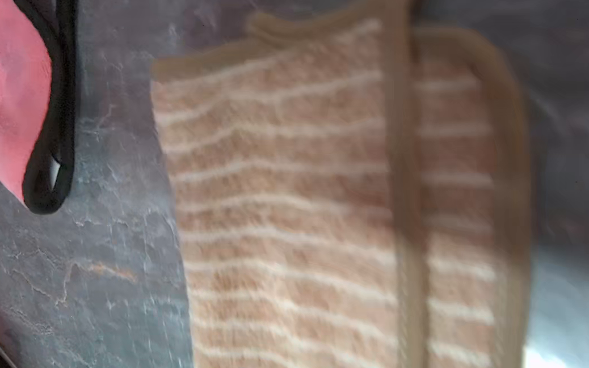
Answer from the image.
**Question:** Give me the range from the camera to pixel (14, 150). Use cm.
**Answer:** 22.7 cm, roughly.

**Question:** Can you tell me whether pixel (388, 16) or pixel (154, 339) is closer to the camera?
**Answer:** Pixel (388, 16), I think.

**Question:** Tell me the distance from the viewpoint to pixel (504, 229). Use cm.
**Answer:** Somewhere near 12.6 cm.

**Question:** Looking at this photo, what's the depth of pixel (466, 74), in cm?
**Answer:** The camera is 12.3 cm from pixel (466, 74).

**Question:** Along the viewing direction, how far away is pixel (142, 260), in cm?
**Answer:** Roughly 22.2 cm from the viewpoint.

